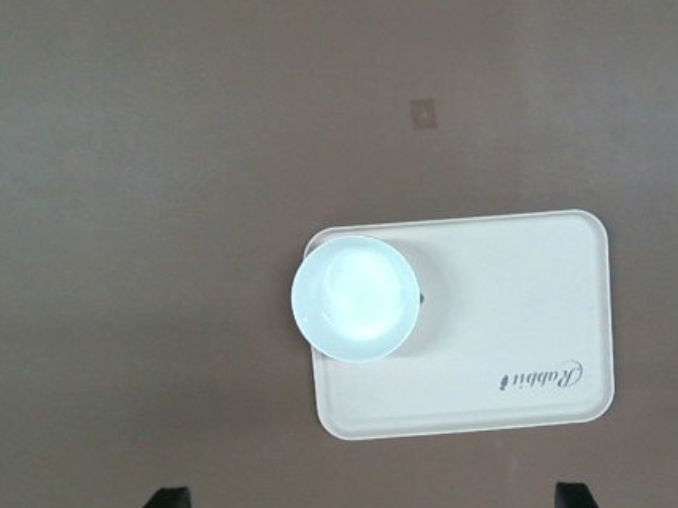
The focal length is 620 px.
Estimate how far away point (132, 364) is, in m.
0.627
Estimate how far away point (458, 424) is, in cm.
63.5
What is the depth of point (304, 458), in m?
0.639
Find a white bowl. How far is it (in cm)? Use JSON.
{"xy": [355, 293], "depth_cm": 60.3}
